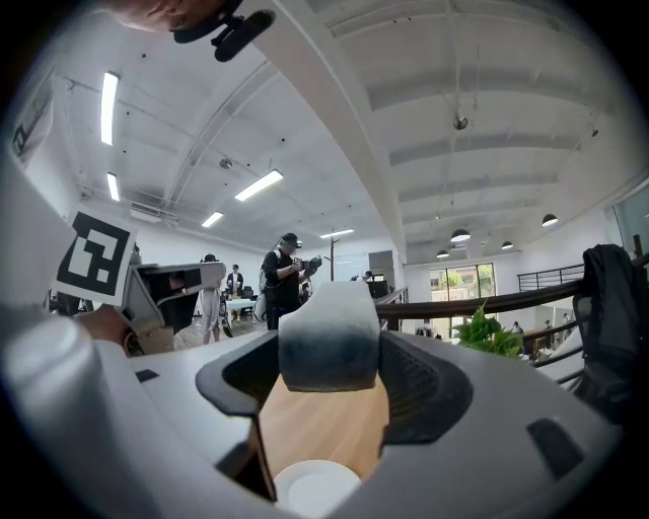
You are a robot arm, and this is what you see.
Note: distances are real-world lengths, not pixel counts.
1. How far is it from the spot at column 409, row 157 over to the spot at column 248, row 215?
Approximately 17.6 ft
2. How far is it from the spot at column 364, row 195 over to the spot at column 292, row 167?
Approximately 7.3 ft
3. How far is it from the spot at column 448, row 180 over to the spot at column 375, row 177?
Approximately 11.7 ft
4. is the camera less than 10 ft away from the spot at column 214, row 290
Yes
5. Which lies at the greater depth: the spot at column 375, row 177 or the spot at column 364, row 195?
The spot at column 364, row 195
6. Find the distance between the spot at column 248, row 215 and the camera.
Approximately 17.3 ft
7. If you measured from the camera, would the spot at column 448, row 180 or the spot at column 409, row 157 be closer?
The spot at column 409, row 157
8. Could you estimate how far the spot at column 292, row 167 is from the camera?
Approximately 10.4 ft
